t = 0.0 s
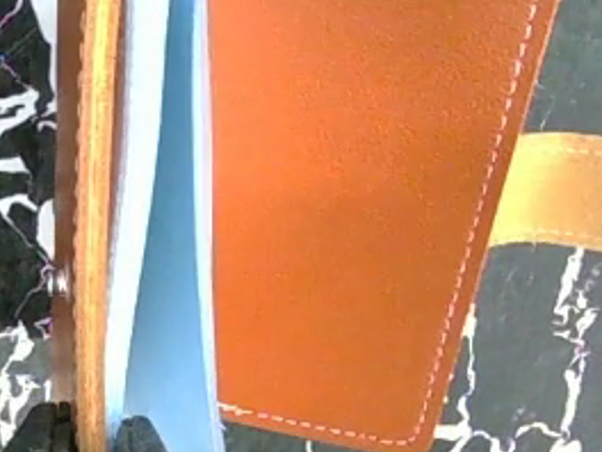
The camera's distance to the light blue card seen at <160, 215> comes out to 0.119m.
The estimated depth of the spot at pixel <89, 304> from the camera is 0.110m.
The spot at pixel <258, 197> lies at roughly 0.176m from the camera.
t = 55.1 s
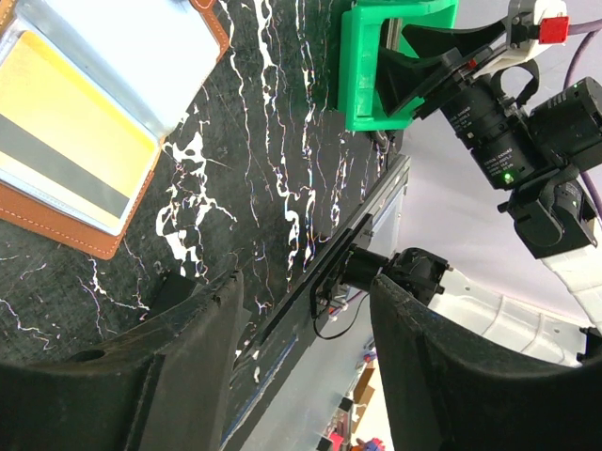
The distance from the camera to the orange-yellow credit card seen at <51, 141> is 0.182m.
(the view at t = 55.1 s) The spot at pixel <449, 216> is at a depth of 0.842m.
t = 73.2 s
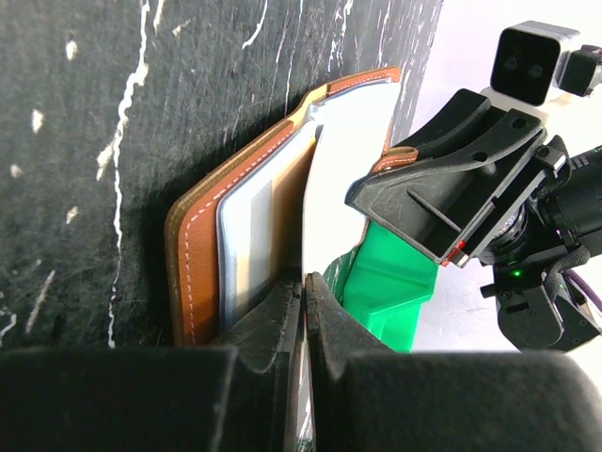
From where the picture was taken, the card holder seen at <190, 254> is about 0.085m away.
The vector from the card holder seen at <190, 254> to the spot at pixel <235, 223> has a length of 0.016m.
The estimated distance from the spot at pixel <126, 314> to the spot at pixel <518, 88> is 0.273m.
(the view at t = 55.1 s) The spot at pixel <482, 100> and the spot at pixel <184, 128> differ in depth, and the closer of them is the spot at pixel <184, 128>.
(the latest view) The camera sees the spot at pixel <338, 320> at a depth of 0.095m.
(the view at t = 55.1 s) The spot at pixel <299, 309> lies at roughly 0.542m from the camera.
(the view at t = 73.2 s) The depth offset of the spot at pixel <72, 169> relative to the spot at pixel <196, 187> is -0.028m.
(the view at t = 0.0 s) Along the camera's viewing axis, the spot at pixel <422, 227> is 0.178m out.
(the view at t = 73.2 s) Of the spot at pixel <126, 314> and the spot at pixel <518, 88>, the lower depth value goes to the spot at pixel <126, 314>.
